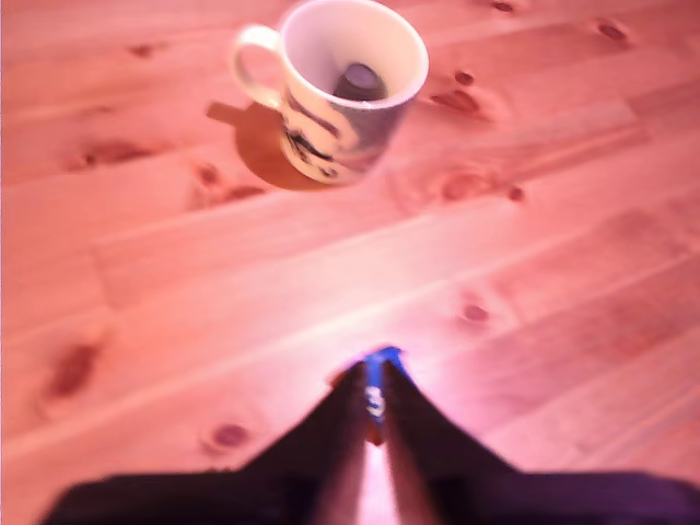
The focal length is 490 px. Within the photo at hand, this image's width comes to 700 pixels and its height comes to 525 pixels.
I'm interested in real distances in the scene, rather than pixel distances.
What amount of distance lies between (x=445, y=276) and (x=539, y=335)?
6.9cm

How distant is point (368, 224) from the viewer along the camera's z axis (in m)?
0.32

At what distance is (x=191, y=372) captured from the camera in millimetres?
261

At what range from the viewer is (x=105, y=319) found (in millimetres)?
264

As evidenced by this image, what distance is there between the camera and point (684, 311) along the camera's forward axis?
0.34m

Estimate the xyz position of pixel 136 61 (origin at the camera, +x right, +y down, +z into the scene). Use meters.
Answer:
(-0.149, -0.141, 0.340)

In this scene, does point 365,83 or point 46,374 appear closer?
point 46,374

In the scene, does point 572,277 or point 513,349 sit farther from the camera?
point 572,277

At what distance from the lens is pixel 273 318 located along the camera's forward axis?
282 mm

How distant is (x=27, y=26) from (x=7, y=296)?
7.84 inches

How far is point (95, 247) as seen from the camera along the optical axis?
0.917 feet

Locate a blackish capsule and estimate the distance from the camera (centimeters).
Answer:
(359, 78), 30.5 centimeters

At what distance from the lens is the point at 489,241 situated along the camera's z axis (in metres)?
0.33

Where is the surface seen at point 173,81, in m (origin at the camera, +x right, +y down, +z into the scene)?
(-0.123, -0.127, 0.339)

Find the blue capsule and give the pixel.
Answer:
[377,397]

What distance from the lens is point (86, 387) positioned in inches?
9.78

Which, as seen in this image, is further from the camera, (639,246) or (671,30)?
(671,30)

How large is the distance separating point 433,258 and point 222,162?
15.0 centimetres

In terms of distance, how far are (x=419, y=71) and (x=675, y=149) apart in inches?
10.41
